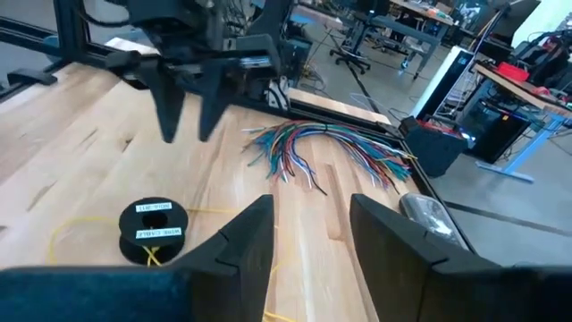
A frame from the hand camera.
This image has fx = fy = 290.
- Which one's nearer, the point at [449, 80] or the point at [486, 151]? Use a full sentence.
- Between the point at [449, 80] and the point at [486, 151], the lens is nearest to the point at [449, 80].
- I'd like the distance from the camera to the point at [354, 103]. Use a full sentence.
- The z-distance from the camera to the point at [354, 103] is 2.87 metres.
- Is the camera more than 5 metres away from the point at [315, 55]?
- no
- The point at [238, 248] is how far from the camera? Use a full sentence.
- In camera coordinates, the point at [238, 248] has a depth of 0.06 metres.
- How far does the point at [497, 71] lie from the point of view of this shot? Use a full sentence.
- From the lens, the point at [497, 71] is about 2.85 metres away.
- What is the depth value of the point at [332, 156]? Use a full sentence.
- The camera is separated from the point at [332, 156] by 0.57 metres.
- How far is the point at [449, 80] away from the point at [354, 103]? Use a full sentence.
- A straight line from the point at [449, 80] to the point at [354, 103] would be 0.98 metres long.
- Distance from the point at [486, 151] to the point at [238, 248]? Use a full sentence.
- The straight-line distance between the point at [238, 248] and the point at [486, 151] is 3.33 metres.
